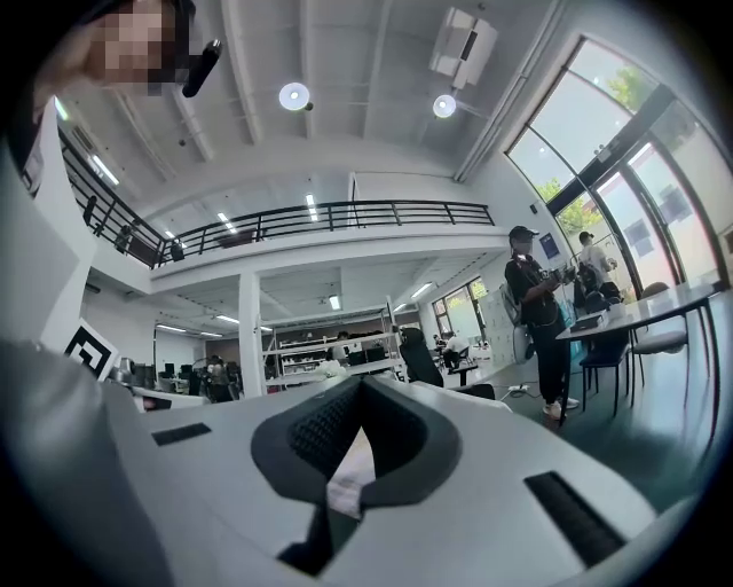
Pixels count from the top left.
Does the spot at pixel column 511, row 211 sit beyond the 6 m mark from the camera? Return a boolean.
false
Does the spot at pixel column 349, row 171 sit beyond the 7.4 m mark from the camera? Return a boolean.
false
Does the spot at pixel column 269, row 143 sit beyond the 2.7 m mark from the camera? Return a boolean.
true
Does the spot at pixel column 490, row 352 sit beyond the 7 m mark from the camera? Return a boolean.
false
Does the spot at pixel column 418, row 141 sit beyond the 7 m mark from the camera? Return a boolean.
false
Does the spot at pixel column 283, row 195 sit beyond the 10 m mark from the camera? Return a boolean.
false
